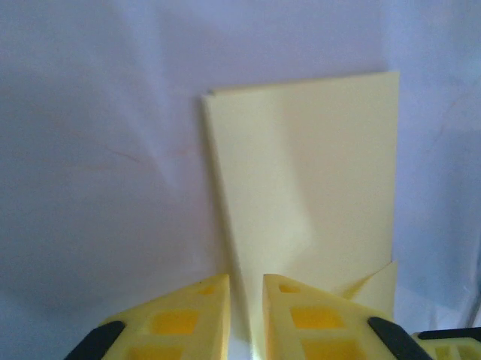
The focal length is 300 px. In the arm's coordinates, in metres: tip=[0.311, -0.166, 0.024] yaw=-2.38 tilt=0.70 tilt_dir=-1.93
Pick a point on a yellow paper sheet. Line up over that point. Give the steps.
Yellow paper sheet: at (308, 172)
Going straight down, the gripper lands at: (232, 280)
Gap right in the picture ≈ 0.035 m
Gap up in the picture ≈ 0.034 m
Picture right, in the arm's axes = (cos(yaw), sin(yaw)) = (cos(-2.38), sin(-2.38)) = (-0.724, -0.690)
Picture up, in the arm's axes = (-sin(yaw), cos(yaw)) = (0.690, -0.724)
Move = gap right · picture right + gap up · picture up = 0.035 · (-0.724, -0.690) + 0.034 · (0.690, -0.724) = (-0.002, -0.049) m
Target = tip + move = (0.311, -0.166) + (-0.002, -0.049) = (0.309, -0.215) m
Distance to move = √((-0.002)² + (-0.049)²) = 0.049 m
Already lined up (within 0.02 m)? 0.049 ≥ 0.02, so no
